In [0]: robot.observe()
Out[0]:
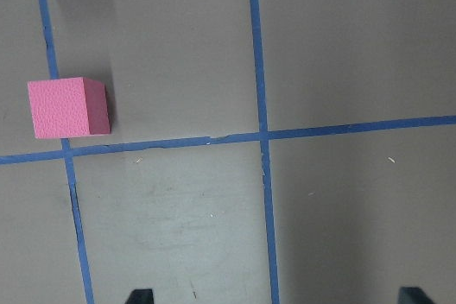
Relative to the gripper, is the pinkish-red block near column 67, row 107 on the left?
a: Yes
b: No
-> a
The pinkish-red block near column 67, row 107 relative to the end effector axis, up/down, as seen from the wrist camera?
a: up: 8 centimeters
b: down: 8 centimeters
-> a
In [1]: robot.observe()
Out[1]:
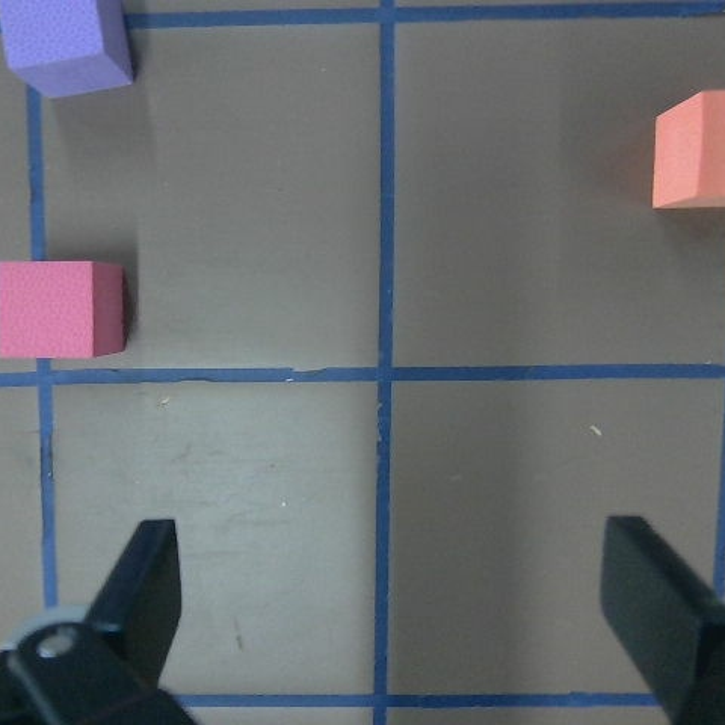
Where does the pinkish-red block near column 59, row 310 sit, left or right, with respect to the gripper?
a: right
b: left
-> b
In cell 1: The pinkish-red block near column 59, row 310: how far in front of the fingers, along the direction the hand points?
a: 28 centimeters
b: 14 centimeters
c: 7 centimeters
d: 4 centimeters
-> a
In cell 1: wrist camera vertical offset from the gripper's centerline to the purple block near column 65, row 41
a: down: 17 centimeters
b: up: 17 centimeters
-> b
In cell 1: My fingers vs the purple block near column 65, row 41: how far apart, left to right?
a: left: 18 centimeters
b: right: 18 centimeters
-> a
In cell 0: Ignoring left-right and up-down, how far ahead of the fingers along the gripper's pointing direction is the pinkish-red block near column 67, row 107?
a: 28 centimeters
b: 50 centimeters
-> a
